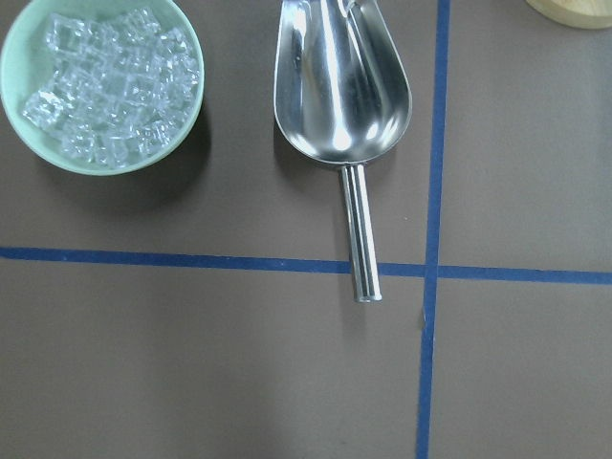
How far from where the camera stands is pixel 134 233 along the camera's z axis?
34.5cm

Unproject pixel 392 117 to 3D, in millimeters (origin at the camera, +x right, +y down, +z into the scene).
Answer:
(62, -80, 319)

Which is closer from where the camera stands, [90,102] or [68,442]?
[90,102]

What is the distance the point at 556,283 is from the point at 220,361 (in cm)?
27.3

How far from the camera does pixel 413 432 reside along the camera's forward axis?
1.141 ft

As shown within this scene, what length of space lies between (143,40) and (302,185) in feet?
0.504

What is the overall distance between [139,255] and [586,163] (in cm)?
36.3

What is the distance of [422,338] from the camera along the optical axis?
13.74 inches

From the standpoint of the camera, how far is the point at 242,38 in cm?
34.9

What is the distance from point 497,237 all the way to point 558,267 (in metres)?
0.055

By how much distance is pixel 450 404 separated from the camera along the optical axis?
34.9 centimetres

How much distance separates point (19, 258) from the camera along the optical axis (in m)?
0.343

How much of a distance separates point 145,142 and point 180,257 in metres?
0.093

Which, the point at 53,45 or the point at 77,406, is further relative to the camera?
the point at 77,406

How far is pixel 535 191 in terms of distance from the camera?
1.157 feet

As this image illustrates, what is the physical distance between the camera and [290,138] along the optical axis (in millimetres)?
305

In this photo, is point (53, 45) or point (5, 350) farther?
point (5, 350)

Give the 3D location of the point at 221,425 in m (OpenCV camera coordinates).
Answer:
(-0.067, 0.154, 0.345)

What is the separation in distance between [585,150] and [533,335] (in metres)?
0.154

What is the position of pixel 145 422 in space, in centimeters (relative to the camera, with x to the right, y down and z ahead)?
(-12.5, 15.1, 34.3)

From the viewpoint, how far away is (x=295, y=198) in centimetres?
34.8
